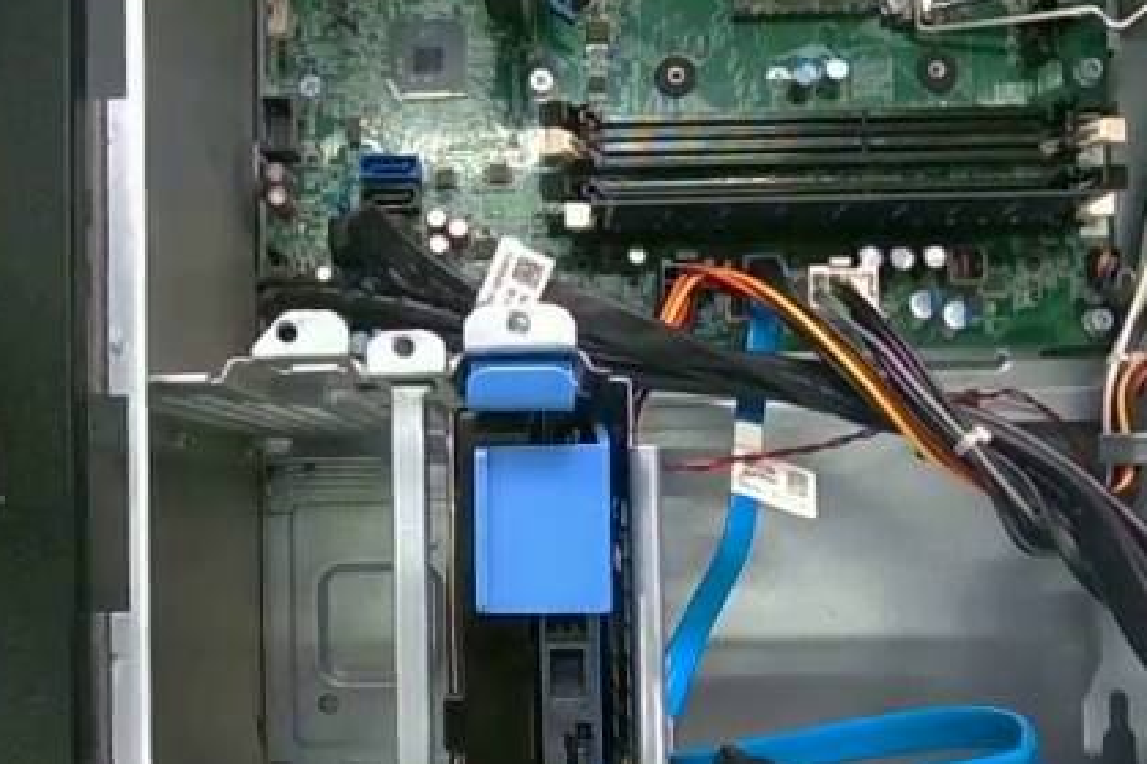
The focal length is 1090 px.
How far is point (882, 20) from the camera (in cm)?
31.3
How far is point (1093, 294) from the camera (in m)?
0.31
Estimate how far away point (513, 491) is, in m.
0.17
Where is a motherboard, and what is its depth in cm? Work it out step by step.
Location: (603, 28)
Opposite edges: (266, 72), (1107, 72)
Apparent size = 1107 − 266 = 841 px
Real size ≈ 24.3 cm
Distance from the camera = focal length × real size ÷ apparent size = 1090 × 24.3 ÷ 841 = 31.5 cm
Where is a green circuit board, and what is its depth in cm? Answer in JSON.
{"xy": [398, 67], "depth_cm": 31.5}
